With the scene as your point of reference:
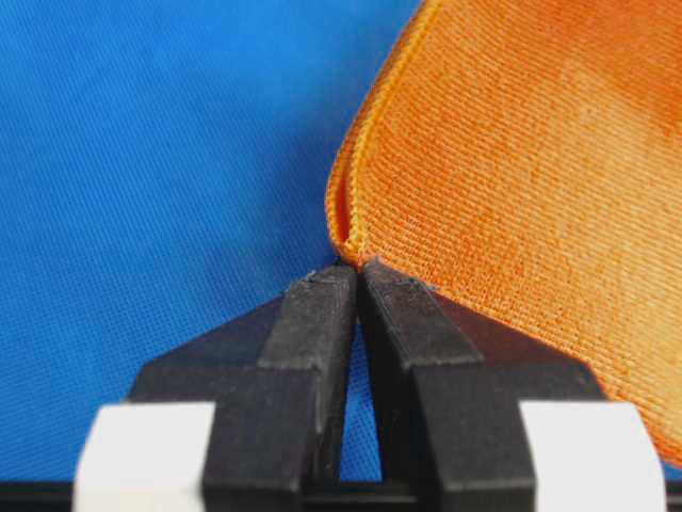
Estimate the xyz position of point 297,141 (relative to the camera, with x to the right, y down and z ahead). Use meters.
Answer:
(-0.009, -0.032, 0.198)

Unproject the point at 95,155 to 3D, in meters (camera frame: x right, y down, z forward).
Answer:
(-0.069, -0.028, 0.200)

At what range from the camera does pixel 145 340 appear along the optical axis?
18.2cm

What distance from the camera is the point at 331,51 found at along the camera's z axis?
0.680 feet

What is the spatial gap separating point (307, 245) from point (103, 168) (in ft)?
0.215

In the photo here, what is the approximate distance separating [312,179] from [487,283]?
57 mm

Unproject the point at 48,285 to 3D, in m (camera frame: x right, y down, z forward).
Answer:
(-0.077, 0.009, 0.187)

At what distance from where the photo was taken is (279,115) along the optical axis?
0.661ft

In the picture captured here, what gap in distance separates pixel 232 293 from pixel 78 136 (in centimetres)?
6.9

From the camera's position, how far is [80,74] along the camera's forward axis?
0.208m

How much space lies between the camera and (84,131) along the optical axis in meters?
0.202

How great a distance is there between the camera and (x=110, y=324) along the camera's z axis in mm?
183

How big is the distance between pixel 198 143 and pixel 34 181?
49 millimetres

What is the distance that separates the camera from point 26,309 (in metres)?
0.185

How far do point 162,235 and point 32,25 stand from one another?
0.288 feet

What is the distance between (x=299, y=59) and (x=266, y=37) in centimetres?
1.3

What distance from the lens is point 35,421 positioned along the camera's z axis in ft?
0.577

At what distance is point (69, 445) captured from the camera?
0.576 feet
